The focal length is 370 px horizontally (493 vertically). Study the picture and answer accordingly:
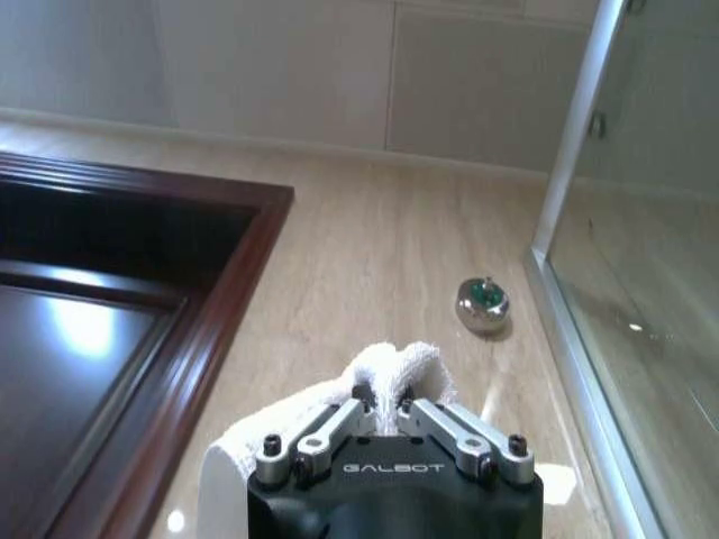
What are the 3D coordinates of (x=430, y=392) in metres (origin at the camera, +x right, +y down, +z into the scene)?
(0.043, 0.055, 0.231)

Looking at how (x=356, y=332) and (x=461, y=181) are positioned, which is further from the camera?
(x=461, y=181)

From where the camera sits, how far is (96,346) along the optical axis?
27.66 inches

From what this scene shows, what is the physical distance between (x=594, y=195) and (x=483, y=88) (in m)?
0.417

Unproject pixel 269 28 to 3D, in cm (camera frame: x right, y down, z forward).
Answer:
(-24.2, -47.6, 92.7)

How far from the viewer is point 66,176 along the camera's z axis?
85.7 centimetres

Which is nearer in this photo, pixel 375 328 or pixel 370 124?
pixel 375 328

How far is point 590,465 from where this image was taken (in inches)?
18.58

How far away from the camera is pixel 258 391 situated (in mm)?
526

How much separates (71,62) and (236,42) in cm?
50.4

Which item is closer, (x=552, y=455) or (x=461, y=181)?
(x=552, y=455)

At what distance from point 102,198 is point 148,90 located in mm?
327

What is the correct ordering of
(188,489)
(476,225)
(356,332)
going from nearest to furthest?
1. (188,489)
2. (356,332)
3. (476,225)

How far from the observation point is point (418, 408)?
190 millimetres

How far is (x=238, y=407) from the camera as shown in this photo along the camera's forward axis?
50.8 centimetres

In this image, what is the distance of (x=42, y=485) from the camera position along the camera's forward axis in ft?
1.728

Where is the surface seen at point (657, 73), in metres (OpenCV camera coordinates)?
(0.397, -0.205, 0.488)

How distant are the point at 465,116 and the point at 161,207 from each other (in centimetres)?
77.3

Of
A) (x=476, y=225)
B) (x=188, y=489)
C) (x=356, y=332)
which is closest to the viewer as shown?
(x=188, y=489)

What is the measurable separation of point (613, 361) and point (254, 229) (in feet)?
2.163

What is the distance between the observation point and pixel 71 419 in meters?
0.598

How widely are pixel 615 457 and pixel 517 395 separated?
0.133 meters

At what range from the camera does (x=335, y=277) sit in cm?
69.9
